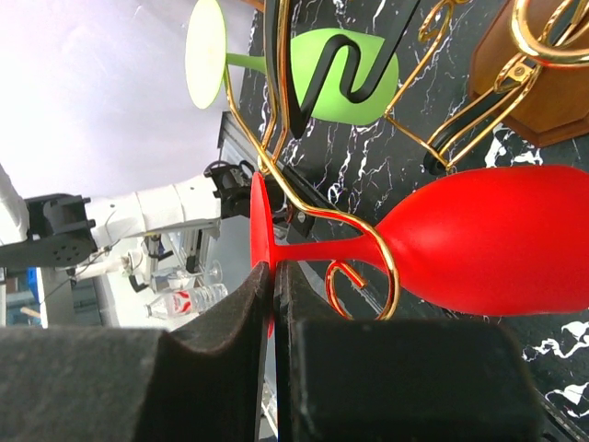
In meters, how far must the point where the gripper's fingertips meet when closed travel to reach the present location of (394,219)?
0.073

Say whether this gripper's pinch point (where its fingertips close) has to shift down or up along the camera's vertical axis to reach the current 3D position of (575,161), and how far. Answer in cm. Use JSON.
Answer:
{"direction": "up", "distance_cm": 7.1}

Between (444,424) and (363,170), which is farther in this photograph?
(363,170)

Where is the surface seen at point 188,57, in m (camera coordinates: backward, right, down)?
(-0.284, -0.085, -0.132)

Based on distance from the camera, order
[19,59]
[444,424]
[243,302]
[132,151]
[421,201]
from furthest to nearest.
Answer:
[132,151] > [19,59] > [421,201] > [243,302] > [444,424]

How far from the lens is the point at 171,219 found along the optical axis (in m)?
0.561

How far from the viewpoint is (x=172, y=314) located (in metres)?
0.902

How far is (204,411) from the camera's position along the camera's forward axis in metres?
0.056

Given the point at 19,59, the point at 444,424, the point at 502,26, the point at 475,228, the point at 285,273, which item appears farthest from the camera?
the point at 19,59

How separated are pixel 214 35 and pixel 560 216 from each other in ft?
0.749

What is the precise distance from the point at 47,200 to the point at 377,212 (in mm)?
451

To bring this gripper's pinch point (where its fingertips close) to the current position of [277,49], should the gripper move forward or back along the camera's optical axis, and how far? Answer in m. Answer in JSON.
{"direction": "forward", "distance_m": 0.020}

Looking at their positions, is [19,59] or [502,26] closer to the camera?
[502,26]

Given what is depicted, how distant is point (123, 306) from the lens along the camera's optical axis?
243.4 cm

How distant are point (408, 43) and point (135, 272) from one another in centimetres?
137.5

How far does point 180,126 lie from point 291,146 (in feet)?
1.062

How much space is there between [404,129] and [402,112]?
3.1cm

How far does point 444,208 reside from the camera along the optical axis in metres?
0.173

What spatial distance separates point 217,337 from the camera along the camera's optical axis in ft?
0.235

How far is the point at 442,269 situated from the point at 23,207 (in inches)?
19.61

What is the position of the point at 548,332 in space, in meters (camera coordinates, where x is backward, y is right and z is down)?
(-0.341, 0.241, 0.103)

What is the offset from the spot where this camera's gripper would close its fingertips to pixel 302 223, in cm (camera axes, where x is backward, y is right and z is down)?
(-50.2, 2.1, -1.9)

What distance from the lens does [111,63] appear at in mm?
692

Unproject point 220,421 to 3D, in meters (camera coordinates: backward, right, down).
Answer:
(-0.065, -0.013, 0.035)

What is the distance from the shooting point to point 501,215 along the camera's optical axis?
0.164 m

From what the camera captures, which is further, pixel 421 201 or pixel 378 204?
pixel 378 204

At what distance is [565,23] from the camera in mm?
296
